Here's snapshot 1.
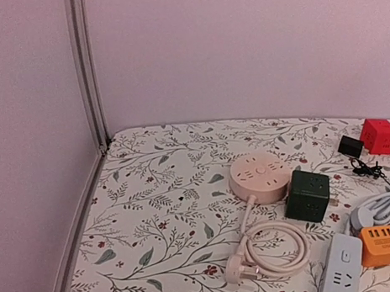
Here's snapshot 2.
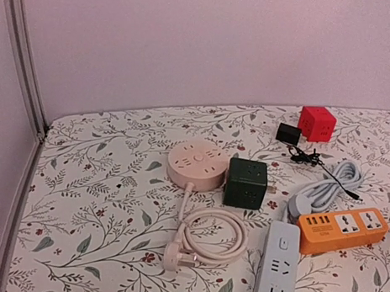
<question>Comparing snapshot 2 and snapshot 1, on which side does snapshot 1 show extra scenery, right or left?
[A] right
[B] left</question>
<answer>B</answer>
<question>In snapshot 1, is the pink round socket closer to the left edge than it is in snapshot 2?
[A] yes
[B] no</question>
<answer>B</answer>
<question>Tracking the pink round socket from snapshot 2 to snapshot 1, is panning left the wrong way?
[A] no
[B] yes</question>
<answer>B</answer>
